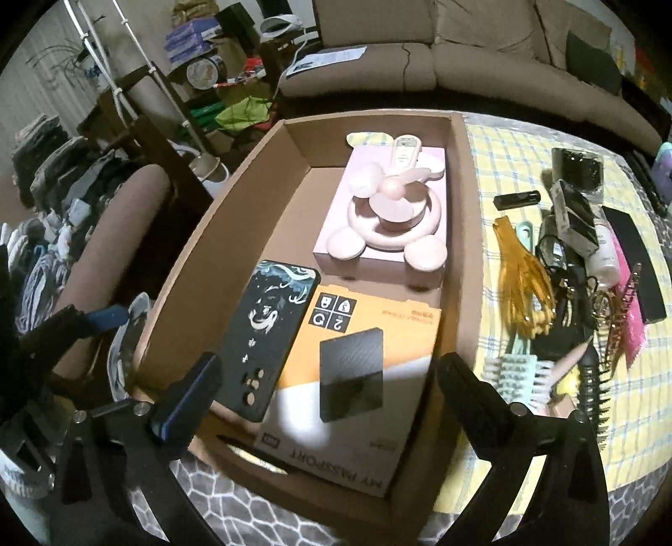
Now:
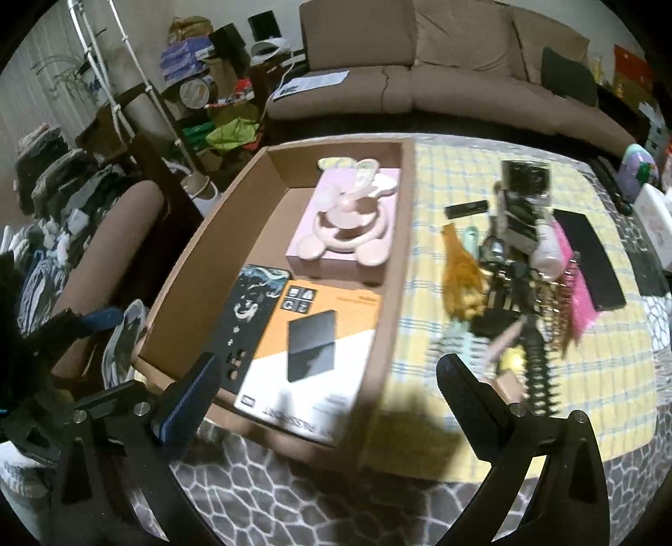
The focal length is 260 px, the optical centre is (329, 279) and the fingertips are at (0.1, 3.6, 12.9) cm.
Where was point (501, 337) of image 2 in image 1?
[564, 360]
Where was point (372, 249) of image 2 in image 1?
[427, 248]
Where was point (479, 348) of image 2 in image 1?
[543, 374]
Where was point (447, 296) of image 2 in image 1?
[504, 305]
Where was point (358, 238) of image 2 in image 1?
[407, 233]
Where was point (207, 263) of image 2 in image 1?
[216, 255]
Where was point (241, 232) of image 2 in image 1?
[255, 221]
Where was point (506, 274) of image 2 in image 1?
[568, 282]
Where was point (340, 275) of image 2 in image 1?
[381, 278]
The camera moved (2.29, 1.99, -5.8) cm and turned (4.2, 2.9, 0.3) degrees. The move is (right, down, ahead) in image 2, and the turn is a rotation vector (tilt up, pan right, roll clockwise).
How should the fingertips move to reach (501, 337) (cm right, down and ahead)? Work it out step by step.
Match in image 1: (564, 360)
Lens distortion: too large to triangulate
Estimated depth ~ 19.5 cm
Right of the camera ~ 15.6 cm
Down from the camera ~ 5.3 cm
Offset = (right, down, depth) - fingertips = (15.6, 5.3, 19.5) - (0.1, 3.6, 12.9) = (15.5, 1.7, 6.6) cm
Would closing now pinch that exact spot? no
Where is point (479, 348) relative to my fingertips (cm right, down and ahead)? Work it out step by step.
Match in image 1: (543, 374)
Lens distortion: too large to triangulate
Estimated depth ~ 19.9 cm
Right of the camera ~ 13.4 cm
Down from the camera ~ 6.1 cm
Offset = (right, down, depth) - fingertips = (13.4, 6.1, 19.9) - (0.1, 3.6, 12.9) = (13.3, 2.5, 7.0) cm
Would closing now pinch that exact spot? no
